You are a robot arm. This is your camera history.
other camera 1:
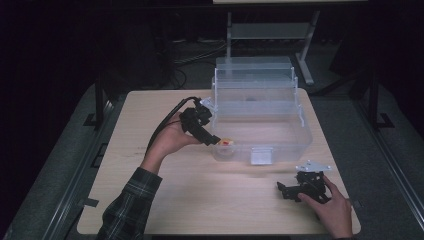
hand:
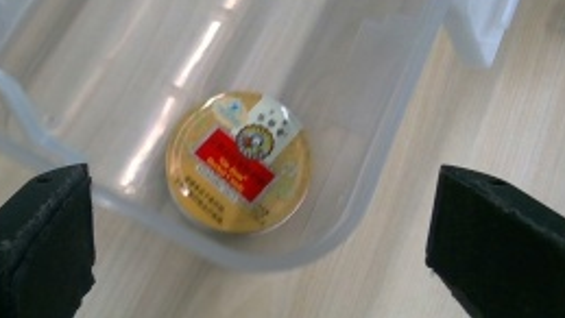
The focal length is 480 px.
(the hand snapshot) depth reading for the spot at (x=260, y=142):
0.226 m.
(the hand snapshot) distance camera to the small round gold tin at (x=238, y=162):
0.222 m.
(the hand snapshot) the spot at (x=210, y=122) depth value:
0.227 m.
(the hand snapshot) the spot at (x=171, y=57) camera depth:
0.265 m.
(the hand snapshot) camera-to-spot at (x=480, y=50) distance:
0.213 m.
